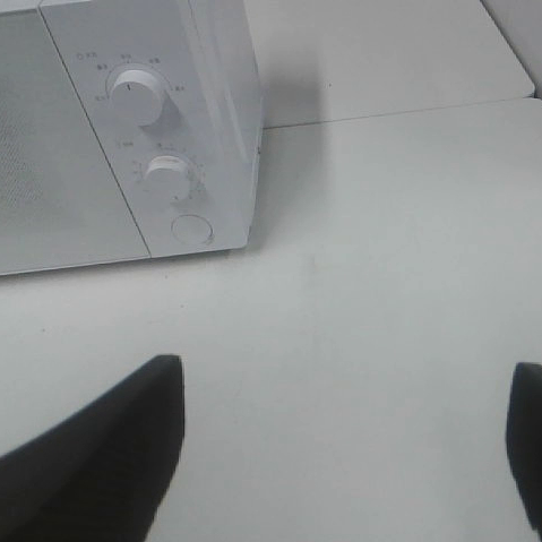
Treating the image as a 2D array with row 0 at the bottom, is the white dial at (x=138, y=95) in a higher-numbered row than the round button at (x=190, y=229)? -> Yes
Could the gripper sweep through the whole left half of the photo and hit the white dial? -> Yes
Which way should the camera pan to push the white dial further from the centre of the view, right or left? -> Right
